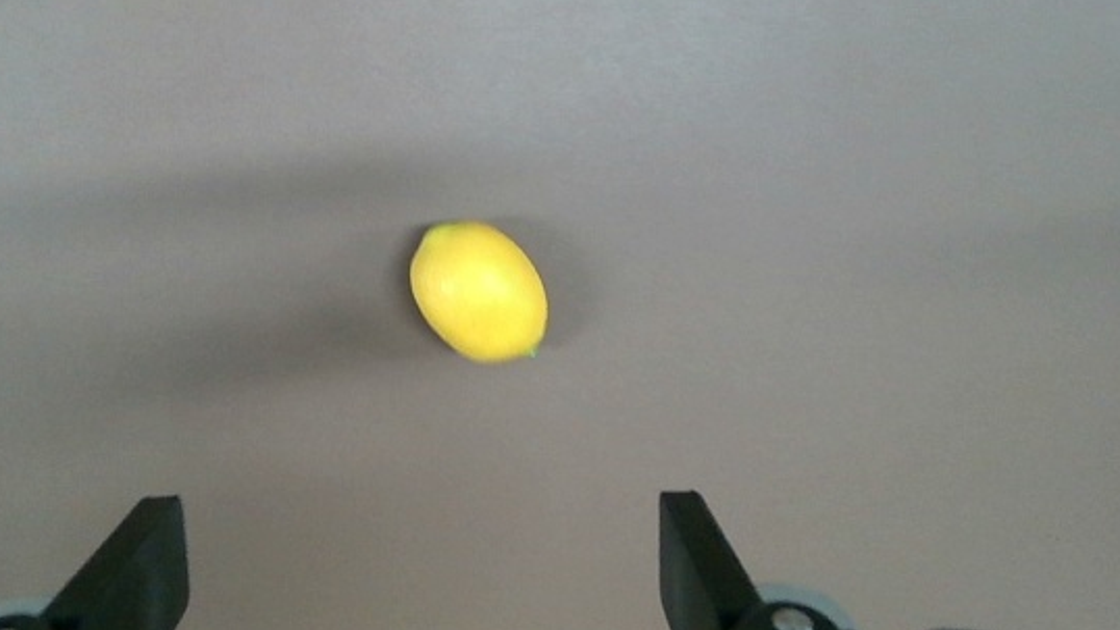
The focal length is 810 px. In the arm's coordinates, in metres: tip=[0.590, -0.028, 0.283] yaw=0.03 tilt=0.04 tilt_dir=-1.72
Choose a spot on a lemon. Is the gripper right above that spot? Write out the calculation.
Lemon: pixel (479, 294)
Spot straight below the gripper: (455, 253)
Offset right in the image ≈ 0.012 m
Offset up in the image ≈ -0.019 m
Image right, in the arm's axes = (cos(yaw), sin(yaw)) = (cos(0.03), sin(0.03)) = (1.000, 0.030)
Image up, in the arm's axes = (-sin(yaw), cos(yaw)) = (-0.030, 1.000)
Move = offset right × image right + offset up × image up = 0.012 × (1.000, 0.030) + (-0.019) × (-0.030, 1.000) = (0.013, -0.019) m
New position = tip + move = (0.590, -0.028) + (0.013, -0.019) = (0.603, -0.047) m
Distance to move = √(0.013² + (-0.019)²) = 0.023 m
Lined up (within 0.02 m)? 0.023 ≥ 0.02, so no
